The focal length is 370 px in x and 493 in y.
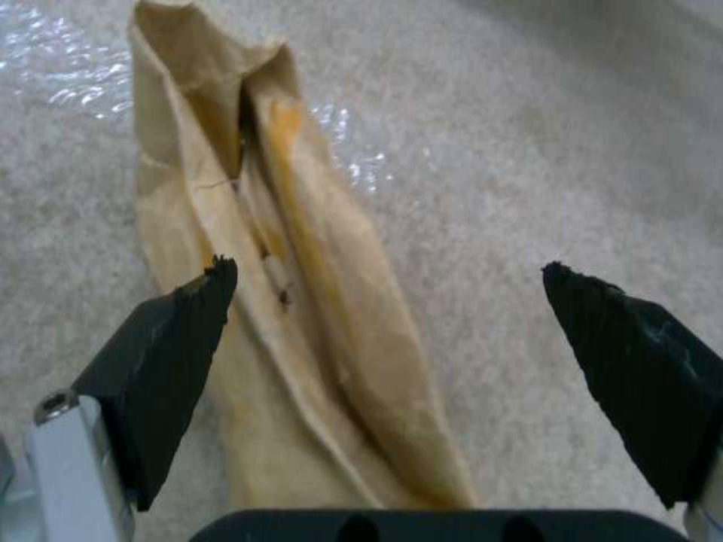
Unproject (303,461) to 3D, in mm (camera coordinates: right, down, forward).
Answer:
(-21, 51, 132)

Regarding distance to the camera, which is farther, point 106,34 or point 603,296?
point 106,34

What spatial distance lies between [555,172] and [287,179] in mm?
231

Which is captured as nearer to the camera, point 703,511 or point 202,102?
point 703,511

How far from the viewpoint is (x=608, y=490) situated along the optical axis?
0.665 ft

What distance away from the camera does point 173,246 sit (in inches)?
5.63

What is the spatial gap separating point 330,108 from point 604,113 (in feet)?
0.893

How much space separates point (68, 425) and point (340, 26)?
0.848 feet

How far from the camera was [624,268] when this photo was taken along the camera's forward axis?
0.896ft

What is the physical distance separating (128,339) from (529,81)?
0.341 metres

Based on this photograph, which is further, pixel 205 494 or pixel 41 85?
pixel 41 85

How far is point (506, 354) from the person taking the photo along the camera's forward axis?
212 millimetres

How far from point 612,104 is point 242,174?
0.362 metres

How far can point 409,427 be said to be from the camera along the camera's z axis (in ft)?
0.455

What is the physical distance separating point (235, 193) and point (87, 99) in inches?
3.63

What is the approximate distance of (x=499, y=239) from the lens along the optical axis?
0.243 meters

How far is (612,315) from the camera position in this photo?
0.303 feet

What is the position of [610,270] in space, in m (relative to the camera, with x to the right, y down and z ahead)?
(0.182, -0.001, 0.267)

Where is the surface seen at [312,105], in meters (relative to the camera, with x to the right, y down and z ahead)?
(-0.031, -0.079, 0.232)

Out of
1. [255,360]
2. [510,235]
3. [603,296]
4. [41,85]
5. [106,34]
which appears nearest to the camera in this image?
[603,296]

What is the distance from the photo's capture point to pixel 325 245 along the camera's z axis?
0.467 ft

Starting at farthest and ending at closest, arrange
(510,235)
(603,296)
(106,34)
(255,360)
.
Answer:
1. (510,235)
2. (106,34)
3. (255,360)
4. (603,296)

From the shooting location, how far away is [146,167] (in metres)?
0.150
